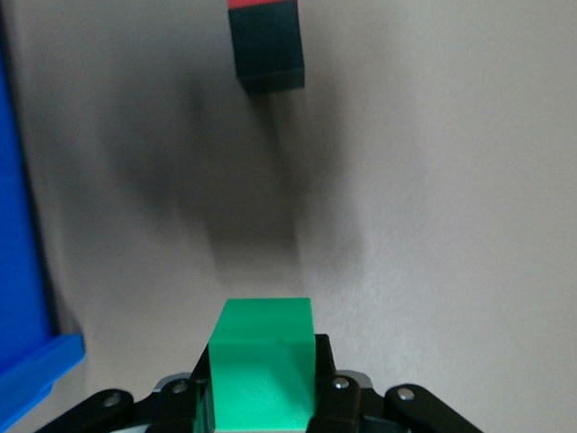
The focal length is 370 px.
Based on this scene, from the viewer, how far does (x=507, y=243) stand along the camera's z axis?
21.2 centimetres

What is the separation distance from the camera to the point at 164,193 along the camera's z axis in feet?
0.72

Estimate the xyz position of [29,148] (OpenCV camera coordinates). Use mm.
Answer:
(-157, -41, 223)

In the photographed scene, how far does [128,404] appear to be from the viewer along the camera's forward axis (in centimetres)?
10.8

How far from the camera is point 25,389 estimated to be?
0.609 ft

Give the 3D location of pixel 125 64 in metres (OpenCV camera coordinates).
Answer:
(-0.097, -0.090, 0.217)

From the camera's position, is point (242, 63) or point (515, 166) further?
point (515, 166)

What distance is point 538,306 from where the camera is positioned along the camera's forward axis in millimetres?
214

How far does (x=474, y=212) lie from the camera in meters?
0.21

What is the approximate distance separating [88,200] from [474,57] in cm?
24.2

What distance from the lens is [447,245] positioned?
0.21 meters

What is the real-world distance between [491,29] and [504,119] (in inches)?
2.00

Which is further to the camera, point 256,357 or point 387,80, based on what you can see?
point 387,80

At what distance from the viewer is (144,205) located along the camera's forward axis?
22.1cm

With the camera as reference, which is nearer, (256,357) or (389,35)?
(256,357)

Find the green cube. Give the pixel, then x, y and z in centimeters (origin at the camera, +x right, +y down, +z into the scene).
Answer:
(263,365), at (-0.8, 4.9, 12.0)

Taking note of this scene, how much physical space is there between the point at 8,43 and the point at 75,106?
5.4 cm

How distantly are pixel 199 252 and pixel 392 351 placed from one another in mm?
131

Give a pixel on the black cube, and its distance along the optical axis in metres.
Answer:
(266, 49), 0.171 metres
